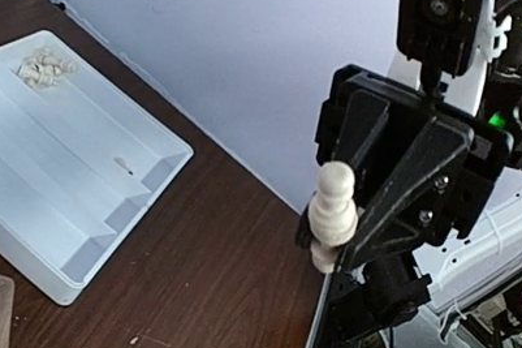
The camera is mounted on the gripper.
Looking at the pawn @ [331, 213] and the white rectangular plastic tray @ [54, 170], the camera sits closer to the pawn.
